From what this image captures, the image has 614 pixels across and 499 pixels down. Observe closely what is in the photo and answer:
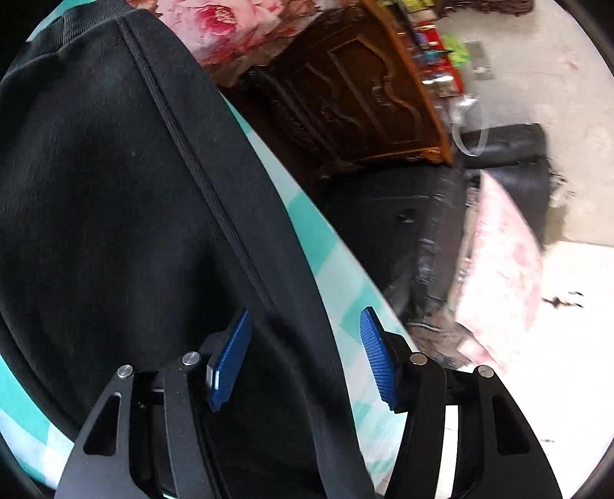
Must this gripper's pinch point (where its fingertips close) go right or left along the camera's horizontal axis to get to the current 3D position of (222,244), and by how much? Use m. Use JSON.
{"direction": "left", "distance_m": 0.047}

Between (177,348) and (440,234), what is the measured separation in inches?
22.03

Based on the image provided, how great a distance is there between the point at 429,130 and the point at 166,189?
737mm

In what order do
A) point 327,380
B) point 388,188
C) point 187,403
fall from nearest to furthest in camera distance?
point 187,403 < point 327,380 < point 388,188

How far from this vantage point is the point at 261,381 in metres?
0.135

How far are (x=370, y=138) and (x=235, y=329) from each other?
0.777 meters

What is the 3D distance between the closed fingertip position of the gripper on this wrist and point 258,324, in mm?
32

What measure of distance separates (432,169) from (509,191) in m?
0.319

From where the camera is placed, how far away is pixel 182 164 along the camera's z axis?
0.102m

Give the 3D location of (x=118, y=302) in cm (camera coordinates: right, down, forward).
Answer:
(-9.2, 2.2, 8.4)

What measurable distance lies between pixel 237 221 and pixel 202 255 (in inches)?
1.03

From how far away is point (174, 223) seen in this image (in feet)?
0.340

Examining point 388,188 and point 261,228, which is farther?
point 388,188

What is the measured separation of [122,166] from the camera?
0.267 feet

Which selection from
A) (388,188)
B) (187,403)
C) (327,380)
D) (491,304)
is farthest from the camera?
(388,188)

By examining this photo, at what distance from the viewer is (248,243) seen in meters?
0.119

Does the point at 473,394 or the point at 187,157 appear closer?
the point at 473,394

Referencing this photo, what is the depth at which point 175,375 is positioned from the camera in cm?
6.0

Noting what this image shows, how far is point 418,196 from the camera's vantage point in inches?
23.94

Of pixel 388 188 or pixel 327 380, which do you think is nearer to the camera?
pixel 327 380

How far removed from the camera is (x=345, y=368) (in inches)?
8.32

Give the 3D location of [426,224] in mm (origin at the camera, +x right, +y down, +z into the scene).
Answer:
(287, -77, 538)

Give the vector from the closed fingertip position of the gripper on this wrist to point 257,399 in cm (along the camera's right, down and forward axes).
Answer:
(-3.4, 5.8, 0.1)

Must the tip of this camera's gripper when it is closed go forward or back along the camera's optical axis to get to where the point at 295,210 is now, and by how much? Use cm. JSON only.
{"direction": "forward", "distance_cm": 2.8}

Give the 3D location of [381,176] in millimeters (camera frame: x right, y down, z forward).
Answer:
(243, -270, 754)

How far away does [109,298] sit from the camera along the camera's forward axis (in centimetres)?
8.1

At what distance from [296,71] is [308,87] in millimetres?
70
